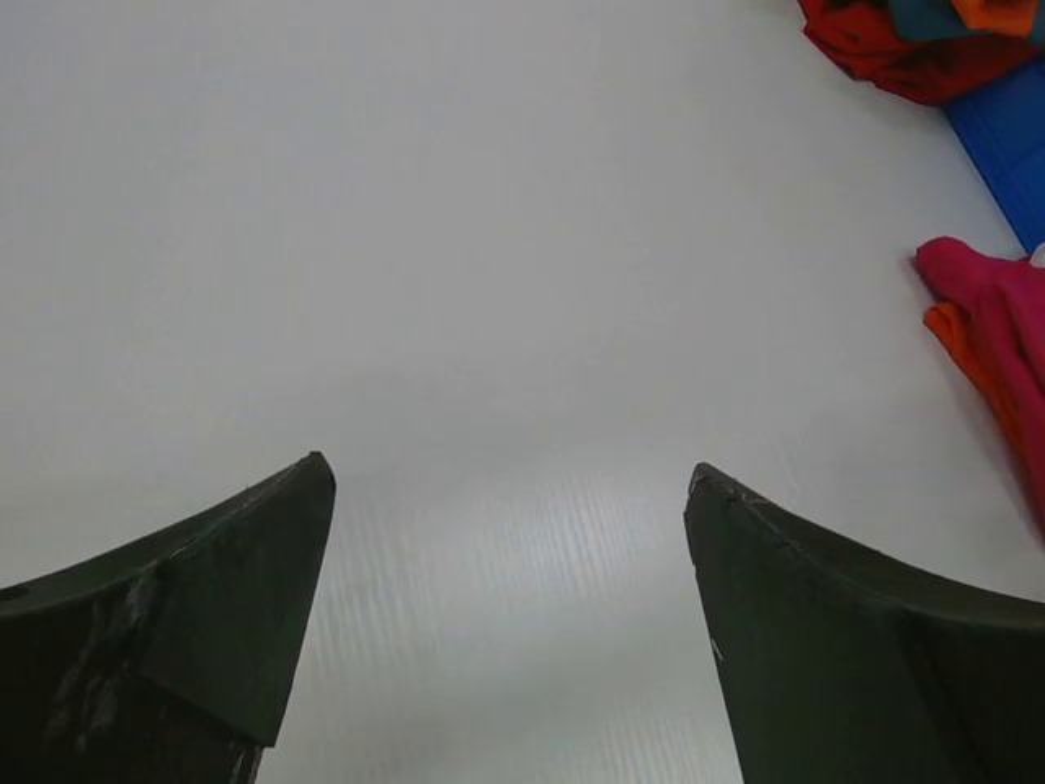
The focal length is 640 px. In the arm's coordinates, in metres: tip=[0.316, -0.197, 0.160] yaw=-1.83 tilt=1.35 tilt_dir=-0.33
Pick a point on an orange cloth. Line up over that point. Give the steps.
Orange cloth: at (944, 319)
Spot straight below the gripper: (412, 585)
Error right in the picture ≈ 0.341 m
Error up in the picture ≈ 0.191 m
Picture right, in the arm's axes = (cos(yaw), sin(yaw)) = (cos(-1.83), sin(-1.83)) = (-0.256, -0.967)
Picture up, in the arm's axes = (-sin(yaw), cos(yaw)) = (0.967, -0.256)
Move = error right × picture right + error up × picture up = 0.341 × (-0.256, -0.967) + 0.191 × (0.967, -0.256) = (0.097, -0.379) m
Goal = tip + move = (0.316, -0.197) + (0.097, -0.379) = (0.413, -0.576) m
Length of the move = √(0.097² + (-0.379)²) = 0.391 m
Lined up before the move (within 0.02 m)? 0.391 ≥ 0.02, so no
